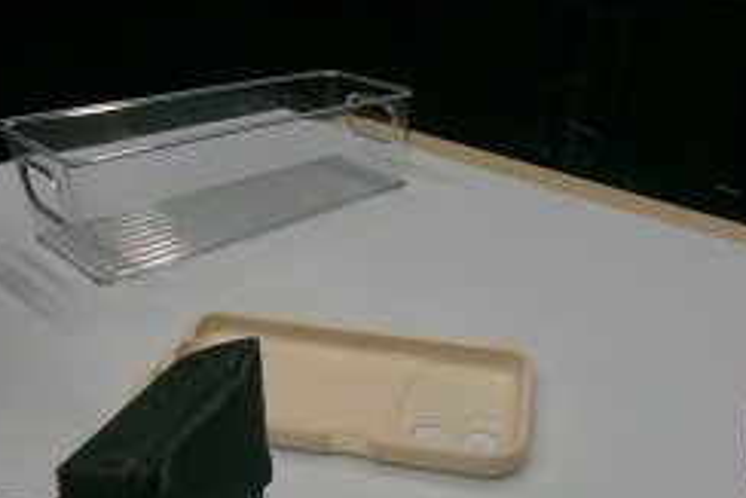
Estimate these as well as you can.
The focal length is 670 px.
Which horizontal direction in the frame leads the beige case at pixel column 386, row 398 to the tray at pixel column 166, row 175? left
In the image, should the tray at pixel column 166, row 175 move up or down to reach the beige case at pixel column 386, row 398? down
